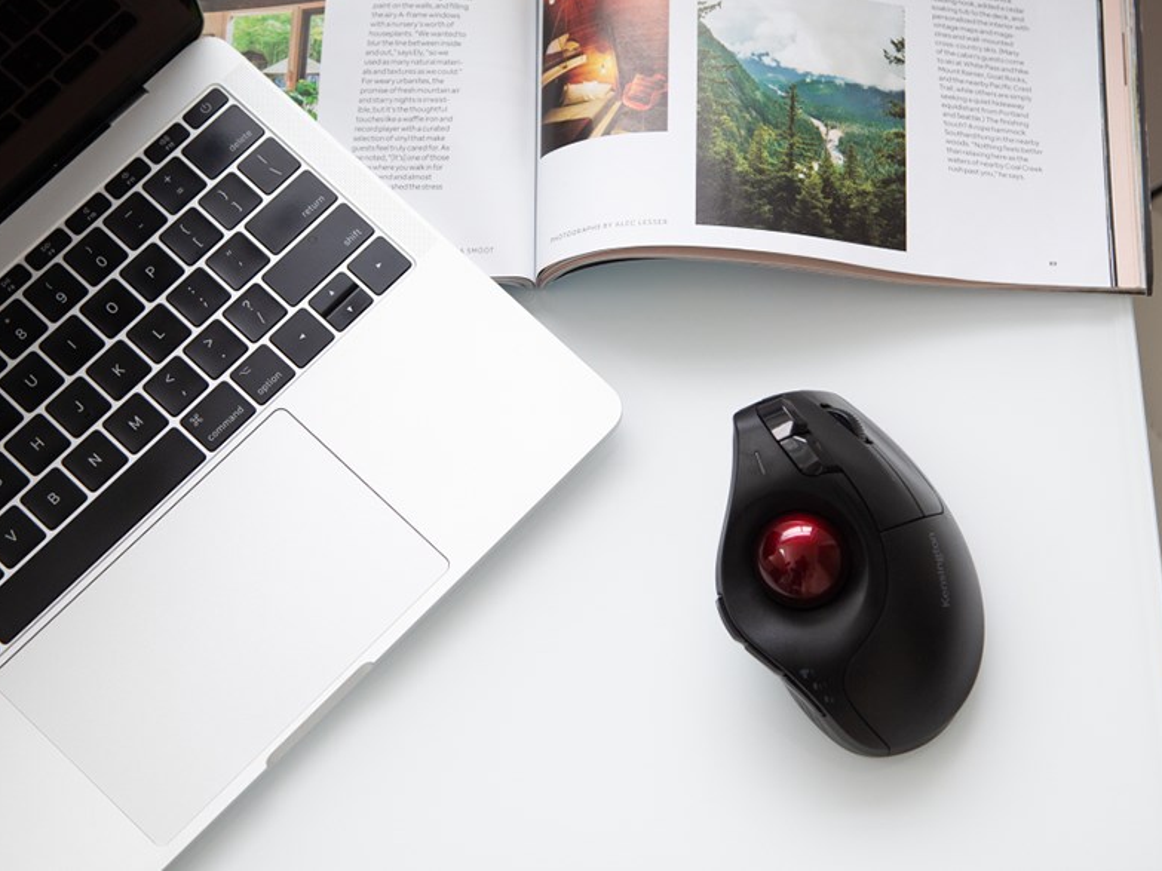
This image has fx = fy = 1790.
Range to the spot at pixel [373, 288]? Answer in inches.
~24.4 in
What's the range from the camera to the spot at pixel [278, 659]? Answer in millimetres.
~591 mm
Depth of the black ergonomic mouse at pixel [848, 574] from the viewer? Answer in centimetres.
~58.0 cm
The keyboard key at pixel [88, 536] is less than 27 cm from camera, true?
no
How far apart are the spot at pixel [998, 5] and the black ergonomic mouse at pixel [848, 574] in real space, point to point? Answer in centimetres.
~23.4 cm
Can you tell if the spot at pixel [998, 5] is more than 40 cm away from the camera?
yes
